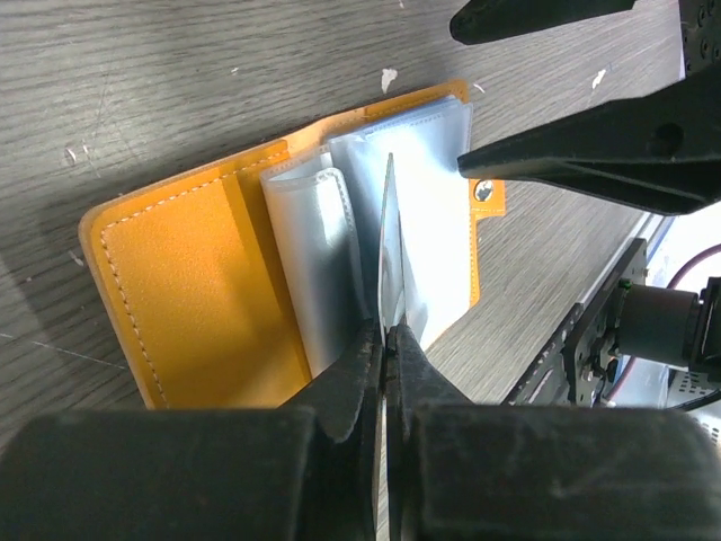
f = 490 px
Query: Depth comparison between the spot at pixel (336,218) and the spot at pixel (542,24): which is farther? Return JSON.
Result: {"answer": "spot at pixel (542,24)"}
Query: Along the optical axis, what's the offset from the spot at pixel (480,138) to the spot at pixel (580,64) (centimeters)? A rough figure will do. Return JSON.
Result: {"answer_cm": 8}
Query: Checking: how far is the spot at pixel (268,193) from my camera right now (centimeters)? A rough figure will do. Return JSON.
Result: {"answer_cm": 13}
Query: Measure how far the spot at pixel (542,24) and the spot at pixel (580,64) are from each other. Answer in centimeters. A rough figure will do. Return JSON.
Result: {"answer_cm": 16}
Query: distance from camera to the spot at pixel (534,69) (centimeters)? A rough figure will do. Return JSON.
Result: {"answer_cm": 26}
